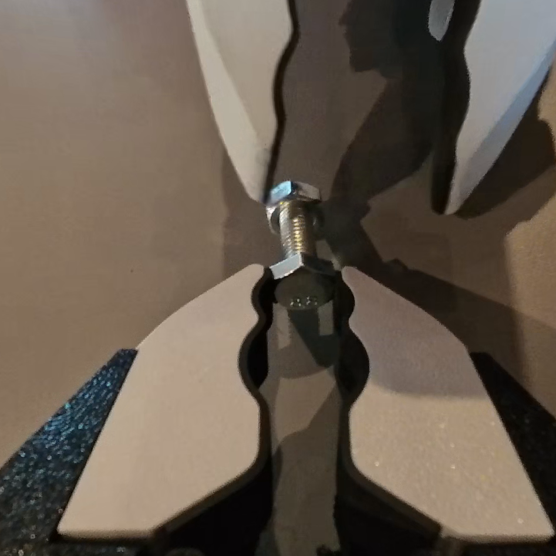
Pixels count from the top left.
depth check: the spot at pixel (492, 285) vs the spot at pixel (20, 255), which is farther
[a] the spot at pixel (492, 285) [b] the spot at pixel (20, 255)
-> [b] the spot at pixel (20, 255)
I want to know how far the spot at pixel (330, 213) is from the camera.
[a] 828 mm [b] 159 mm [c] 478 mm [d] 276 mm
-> [b] 159 mm
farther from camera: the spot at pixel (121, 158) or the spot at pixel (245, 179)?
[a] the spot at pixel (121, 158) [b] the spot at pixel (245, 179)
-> [a] the spot at pixel (121, 158)
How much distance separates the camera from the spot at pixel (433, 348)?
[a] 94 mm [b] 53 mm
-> [a] 94 mm
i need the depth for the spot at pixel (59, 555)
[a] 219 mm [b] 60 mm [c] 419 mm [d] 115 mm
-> [b] 60 mm
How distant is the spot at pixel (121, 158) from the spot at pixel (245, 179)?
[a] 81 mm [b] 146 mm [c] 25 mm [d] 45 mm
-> [a] 81 mm
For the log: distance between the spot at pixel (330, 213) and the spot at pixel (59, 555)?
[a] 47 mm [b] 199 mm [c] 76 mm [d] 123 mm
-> [d] 123 mm
